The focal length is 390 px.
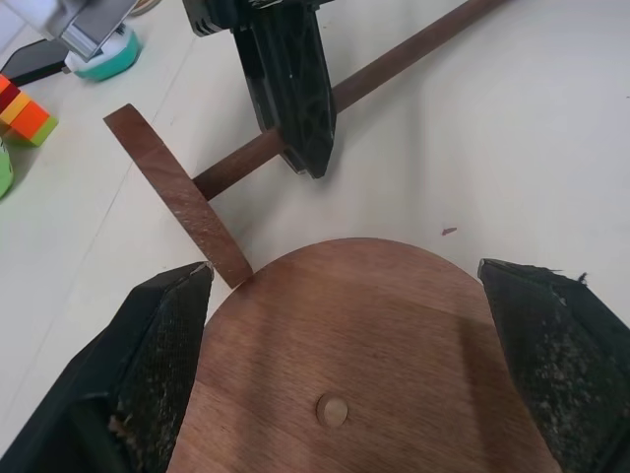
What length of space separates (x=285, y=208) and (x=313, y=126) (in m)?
0.049

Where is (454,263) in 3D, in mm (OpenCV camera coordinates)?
(58, 11, 162)

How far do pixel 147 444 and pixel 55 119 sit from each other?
40.2 cm

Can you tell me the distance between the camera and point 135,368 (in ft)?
0.200

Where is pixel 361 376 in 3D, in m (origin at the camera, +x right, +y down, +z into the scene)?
(0.017, 0.051, 0.141)

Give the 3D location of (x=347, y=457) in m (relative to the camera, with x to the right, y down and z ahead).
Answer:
(0.011, 0.074, 0.130)

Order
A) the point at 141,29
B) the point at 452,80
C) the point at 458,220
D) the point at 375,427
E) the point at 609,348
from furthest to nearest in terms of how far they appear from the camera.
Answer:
the point at 141,29
the point at 452,80
the point at 458,220
the point at 375,427
the point at 609,348

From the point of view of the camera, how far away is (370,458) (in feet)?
0.416

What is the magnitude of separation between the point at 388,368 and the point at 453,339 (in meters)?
0.025

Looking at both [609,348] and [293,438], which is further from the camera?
[293,438]

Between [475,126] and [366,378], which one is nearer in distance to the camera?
[366,378]

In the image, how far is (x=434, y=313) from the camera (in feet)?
0.471

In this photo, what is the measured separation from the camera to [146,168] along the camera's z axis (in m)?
0.142

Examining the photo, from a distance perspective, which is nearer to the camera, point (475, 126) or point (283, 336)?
point (283, 336)

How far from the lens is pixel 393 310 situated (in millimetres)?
150

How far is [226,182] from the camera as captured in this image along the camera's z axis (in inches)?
6.99

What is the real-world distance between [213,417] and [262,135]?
12.2cm

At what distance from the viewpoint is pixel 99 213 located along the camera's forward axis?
27.4 cm

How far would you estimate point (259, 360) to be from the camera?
15.9 cm

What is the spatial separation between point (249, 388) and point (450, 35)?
7.84 inches

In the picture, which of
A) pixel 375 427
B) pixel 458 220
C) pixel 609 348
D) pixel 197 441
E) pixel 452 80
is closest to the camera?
pixel 609 348

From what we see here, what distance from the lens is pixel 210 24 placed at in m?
0.143

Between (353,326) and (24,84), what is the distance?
52.1 centimetres
